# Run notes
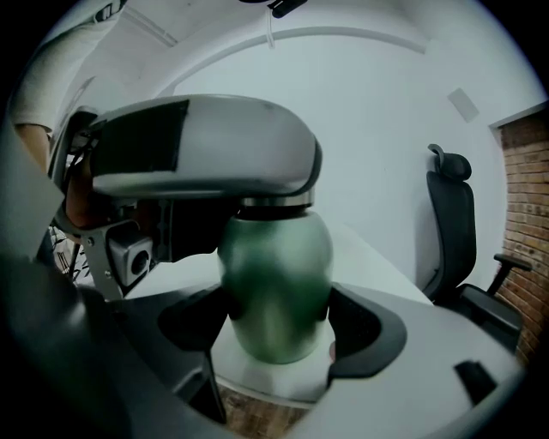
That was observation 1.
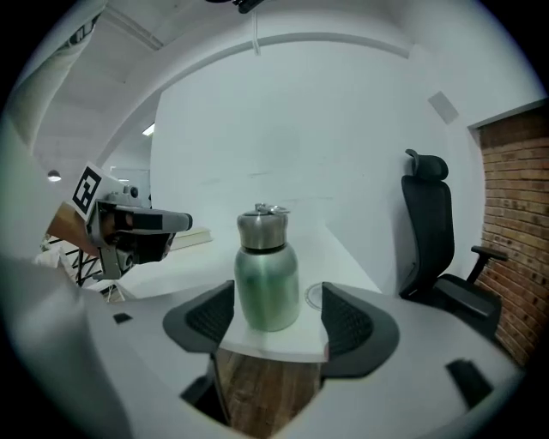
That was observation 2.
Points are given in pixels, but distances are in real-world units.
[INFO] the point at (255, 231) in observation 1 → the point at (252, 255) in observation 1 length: 1.3 centimeters
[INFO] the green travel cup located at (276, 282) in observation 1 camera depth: 6.6 centimeters
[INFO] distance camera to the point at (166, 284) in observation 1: 16.2 centimeters
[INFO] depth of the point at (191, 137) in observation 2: 72.8 centimeters
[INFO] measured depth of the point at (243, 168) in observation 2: 70.2 centimeters
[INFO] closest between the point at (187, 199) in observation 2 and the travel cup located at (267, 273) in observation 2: the travel cup located at (267, 273) in observation 2
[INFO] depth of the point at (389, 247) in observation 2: 62.6 centimeters
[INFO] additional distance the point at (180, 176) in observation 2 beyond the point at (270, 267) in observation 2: 66.8 centimeters
